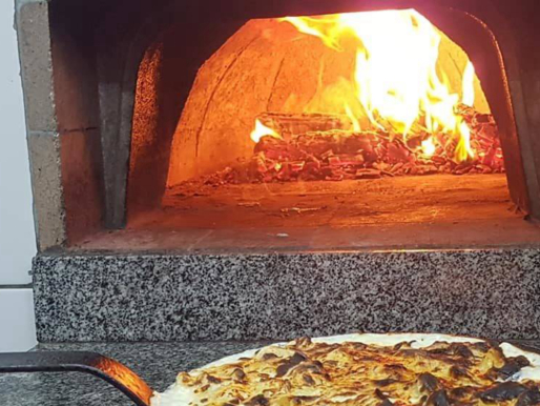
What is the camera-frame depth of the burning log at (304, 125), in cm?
330.5
